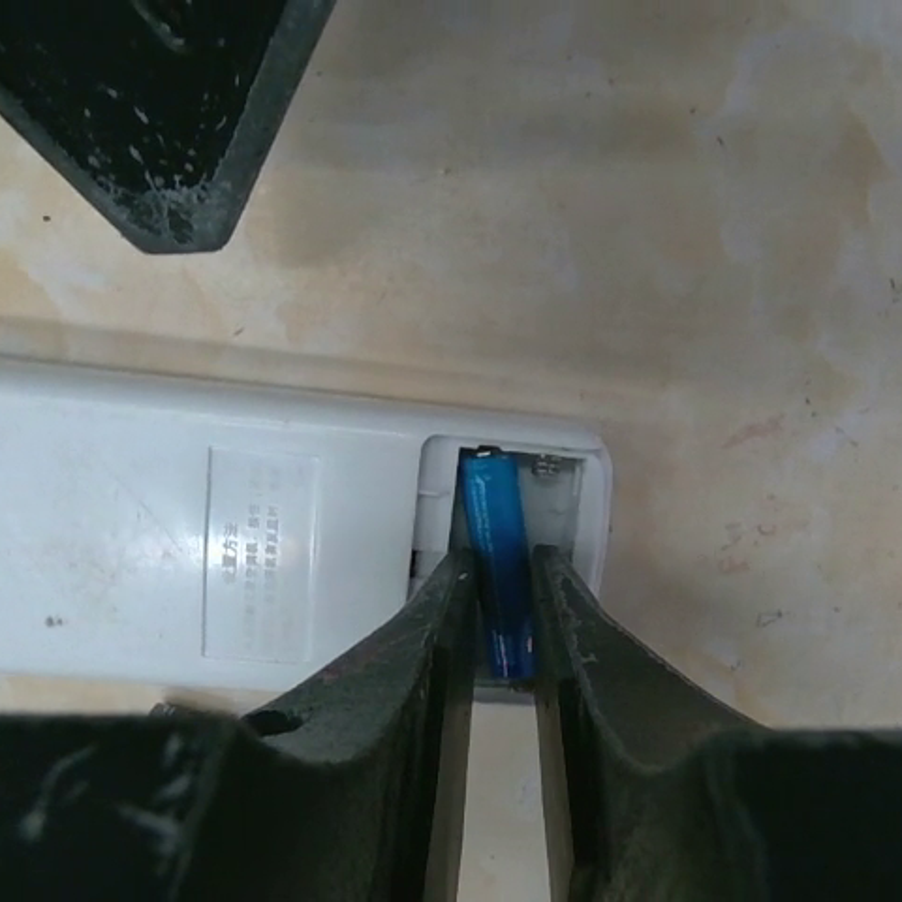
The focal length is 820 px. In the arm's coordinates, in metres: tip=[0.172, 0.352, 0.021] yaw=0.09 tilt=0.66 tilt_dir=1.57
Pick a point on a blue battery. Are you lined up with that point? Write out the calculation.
Blue battery: pixel (487, 470)
Where the gripper would land if lowered vertically: (503, 568)
Error right in the picture ≈ -0.003 m
Error up in the picture ≈ 0.019 m
Picture right, in the arm's axes = (cos(yaw), sin(yaw)) = (cos(0.09), sin(0.09)) = (0.996, 0.090)
Picture up, in the arm's axes = (-sin(yaw), cos(yaw)) = (-0.090, 0.996)
Move = error right × picture right + error up × picture up = -0.003 × (0.996, 0.090) + 0.019 × (-0.090, 0.996) = (-0.005, 0.019) m
New position = tip + move = (0.172, 0.352) + (-0.005, 0.019) = (0.167, 0.371) m
Distance to move = √((-0.005)² + 0.019²) = 0.01965 m
Lined up (within 0.02 m)? 0.01965 < 0.02, so yes
